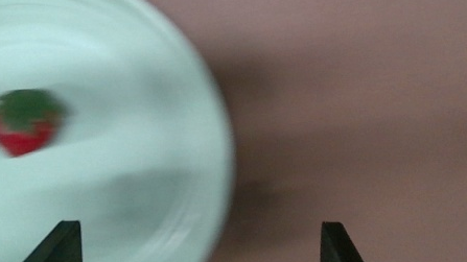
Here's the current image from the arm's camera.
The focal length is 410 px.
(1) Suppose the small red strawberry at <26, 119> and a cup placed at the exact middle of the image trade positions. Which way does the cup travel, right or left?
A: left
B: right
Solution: A
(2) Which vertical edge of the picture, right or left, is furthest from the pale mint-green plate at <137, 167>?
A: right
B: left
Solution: A
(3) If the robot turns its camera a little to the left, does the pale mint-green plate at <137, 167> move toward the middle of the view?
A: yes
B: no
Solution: A
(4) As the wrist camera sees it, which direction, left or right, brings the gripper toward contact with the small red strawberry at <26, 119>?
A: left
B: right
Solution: A
